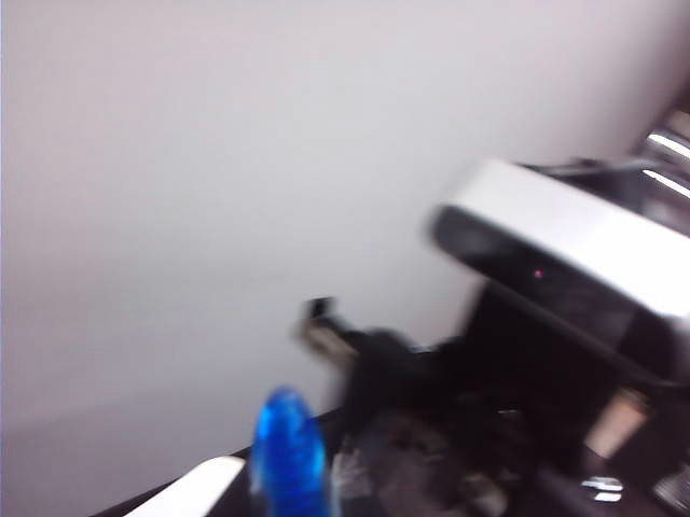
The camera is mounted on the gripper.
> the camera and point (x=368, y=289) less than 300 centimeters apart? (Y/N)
Y
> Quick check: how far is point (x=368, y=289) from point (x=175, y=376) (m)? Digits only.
0.535
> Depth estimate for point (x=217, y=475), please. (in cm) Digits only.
59.9
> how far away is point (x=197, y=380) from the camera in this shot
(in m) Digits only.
1.061
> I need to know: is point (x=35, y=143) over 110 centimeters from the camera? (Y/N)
N
